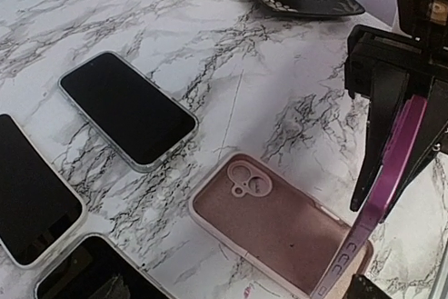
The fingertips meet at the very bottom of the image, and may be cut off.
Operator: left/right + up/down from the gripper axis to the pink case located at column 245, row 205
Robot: 8 millimeters right, then 66 millimeters down
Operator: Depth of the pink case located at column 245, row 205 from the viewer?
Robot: 246 millimeters
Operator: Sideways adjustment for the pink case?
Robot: 8 millimeters right
